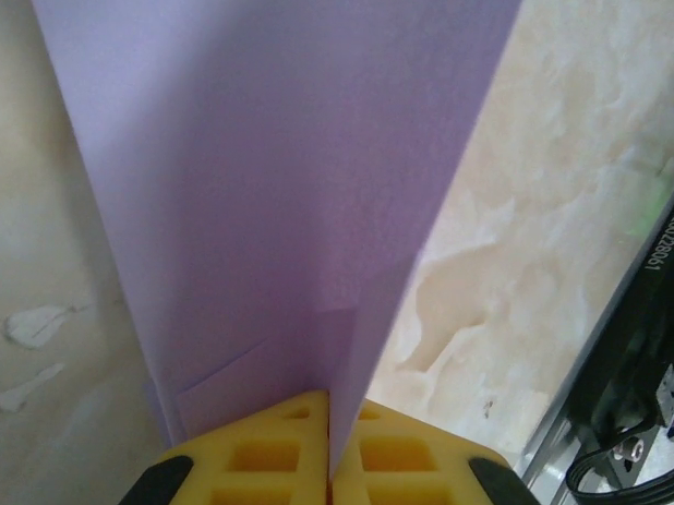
How far is point (72,16) to point (265,400), in mm? -> 74
Measure how much further back point (497,320) is relative to point (265,400). I need it in mm. -> 51
Which is more close to camera, point (72,16) or point (514,137)? -> point (72,16)
How far off is point (582,25) from point (120,373), in mm? -> 172
Need the camera-distance difference: point (582,25) minus point (245,361). I need it in mm. -> 63
Tell me the distance from the viewpoint to point (120,373). I need it in mm. -> 74
If I drew a straight line from point (497,320) to point (245,361), how long would it be, in mm? -> 88
